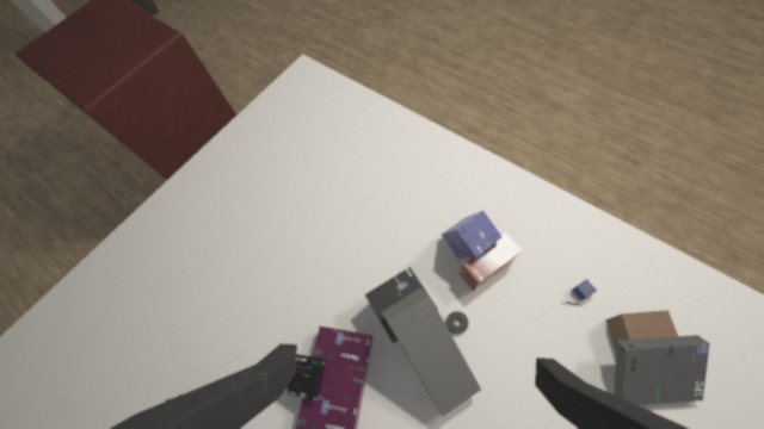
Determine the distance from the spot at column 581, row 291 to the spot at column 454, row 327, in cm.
18.7 cm

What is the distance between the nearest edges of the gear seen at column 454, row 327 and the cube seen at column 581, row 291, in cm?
15.9 cm

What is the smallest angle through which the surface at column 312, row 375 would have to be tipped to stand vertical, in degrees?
68 degrees

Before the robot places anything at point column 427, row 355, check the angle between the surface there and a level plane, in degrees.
33 degrees

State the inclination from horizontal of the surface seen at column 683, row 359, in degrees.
39 degrees

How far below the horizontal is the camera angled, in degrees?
64 degrees

